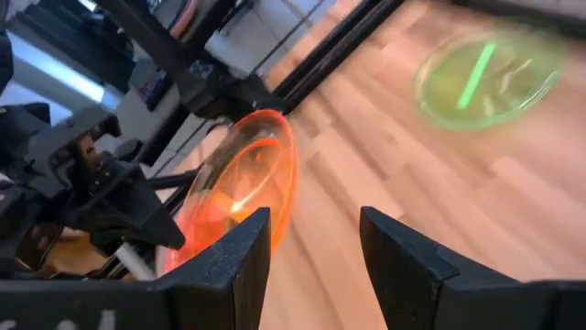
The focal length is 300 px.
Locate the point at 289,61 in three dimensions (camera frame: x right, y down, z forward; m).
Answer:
(-0.002, -0.237, 0.667)

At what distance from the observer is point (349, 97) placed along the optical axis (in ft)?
1.64

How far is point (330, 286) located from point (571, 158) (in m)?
0.28

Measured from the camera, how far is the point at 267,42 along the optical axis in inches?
101.45

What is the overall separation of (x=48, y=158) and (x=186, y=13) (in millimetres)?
710

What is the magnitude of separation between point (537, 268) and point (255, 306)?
290mm

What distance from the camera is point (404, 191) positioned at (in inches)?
14.31

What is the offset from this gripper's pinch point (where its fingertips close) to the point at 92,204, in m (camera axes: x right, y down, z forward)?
(-0.167, 0.011, 0.125)

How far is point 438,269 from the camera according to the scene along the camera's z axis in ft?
0.20

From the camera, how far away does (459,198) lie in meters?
0.32

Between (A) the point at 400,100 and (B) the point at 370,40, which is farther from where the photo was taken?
(B) the point at 370,40

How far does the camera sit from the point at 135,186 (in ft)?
0.86

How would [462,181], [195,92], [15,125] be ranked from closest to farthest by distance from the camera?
1. [15,125]
2. [462,181]
3. [195,92]

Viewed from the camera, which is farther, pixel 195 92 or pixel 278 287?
pixel 195 92

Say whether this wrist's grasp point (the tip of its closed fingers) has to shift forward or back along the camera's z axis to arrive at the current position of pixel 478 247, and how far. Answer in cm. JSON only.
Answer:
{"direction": "forward", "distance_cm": 18.0}

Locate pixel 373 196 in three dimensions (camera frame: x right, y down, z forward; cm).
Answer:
(10.7, 3.8, 38.7)

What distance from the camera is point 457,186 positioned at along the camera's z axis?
12.88 inches

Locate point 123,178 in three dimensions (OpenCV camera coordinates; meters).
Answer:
(-0.141, 0.009, 0.250)

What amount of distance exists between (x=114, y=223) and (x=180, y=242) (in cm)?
5.7

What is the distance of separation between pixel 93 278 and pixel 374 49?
83.3cm

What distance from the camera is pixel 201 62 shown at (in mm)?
513

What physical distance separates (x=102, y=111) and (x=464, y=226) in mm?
345

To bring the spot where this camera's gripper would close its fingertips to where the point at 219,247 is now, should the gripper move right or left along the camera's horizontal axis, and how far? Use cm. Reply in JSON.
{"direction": "left", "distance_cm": 2.8}

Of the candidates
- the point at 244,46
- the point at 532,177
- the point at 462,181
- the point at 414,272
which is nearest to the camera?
the point at 414,272

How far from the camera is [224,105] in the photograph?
1.732 feet

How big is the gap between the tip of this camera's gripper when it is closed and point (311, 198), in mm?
343

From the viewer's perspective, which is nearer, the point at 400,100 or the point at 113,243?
the point at 113,243
